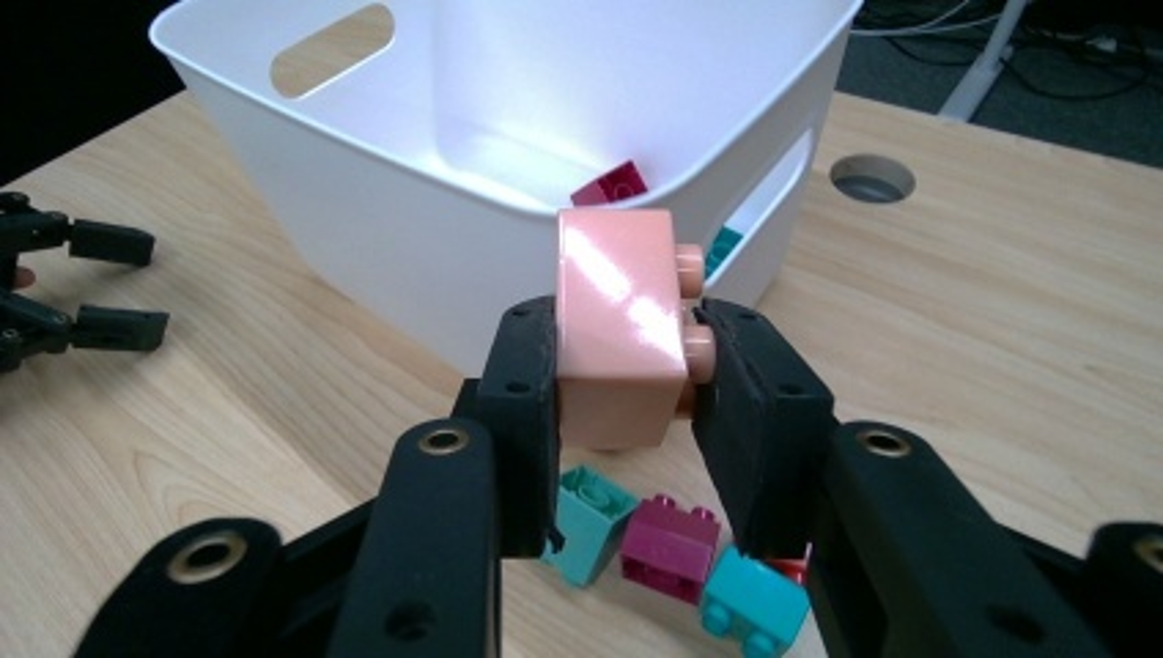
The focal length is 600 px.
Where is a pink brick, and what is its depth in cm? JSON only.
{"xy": [621, 322], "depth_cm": 9.3}
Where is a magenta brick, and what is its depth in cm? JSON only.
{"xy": [670, 544], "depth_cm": 21.1}
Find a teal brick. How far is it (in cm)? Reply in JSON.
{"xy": [588, 522], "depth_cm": 22.1}
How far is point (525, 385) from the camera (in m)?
0.078
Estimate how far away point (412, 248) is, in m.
0.213
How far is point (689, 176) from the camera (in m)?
0.152
